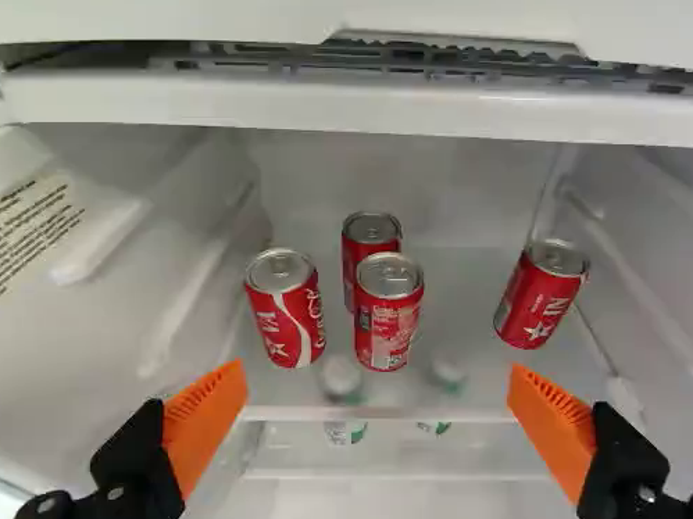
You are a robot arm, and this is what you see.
I need to know which is nearer the camera, point (213, 335) or point (136, 439).
Answer: It's point (136, 439).
Report the depth value at point (361, 75).
Answer: Depth: 0.124 metres.
If I'm looking through this camera, how far away is point (663, 357)?
Answer: 0.234 metres.
How far does point (2, 287) lie from the point of view of this shot?
Answer: 0.147 metres, roughly.
Is point (317, 369) nearer than 0.49 metres to the camera or not? (yes/no)
Answer: Yes.
If you measured straight from point (2, 287) to point (246, 214) with a ruler, what would you get?
Answer: That's roughly 0.257 metres.
